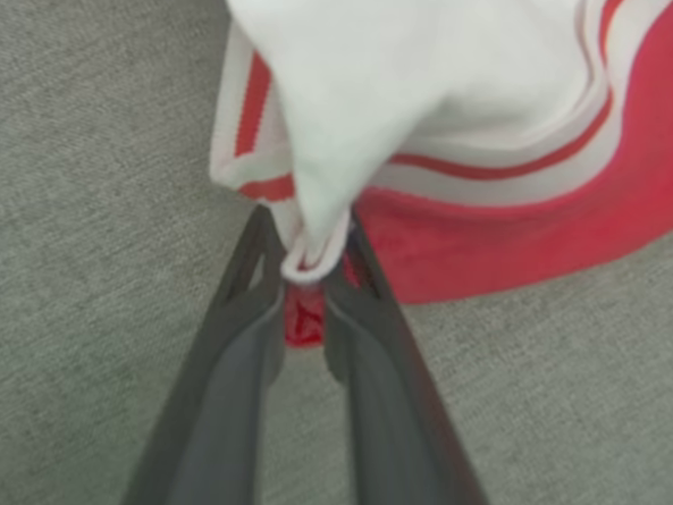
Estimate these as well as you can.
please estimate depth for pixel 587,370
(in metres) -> 0.14 metres
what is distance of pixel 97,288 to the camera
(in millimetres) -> 119 millimetres
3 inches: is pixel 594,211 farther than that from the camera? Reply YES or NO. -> YES
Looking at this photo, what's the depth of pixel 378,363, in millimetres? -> 73 millimetres
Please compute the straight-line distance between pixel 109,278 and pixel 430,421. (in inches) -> 3 inches
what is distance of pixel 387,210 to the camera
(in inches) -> 5 inches
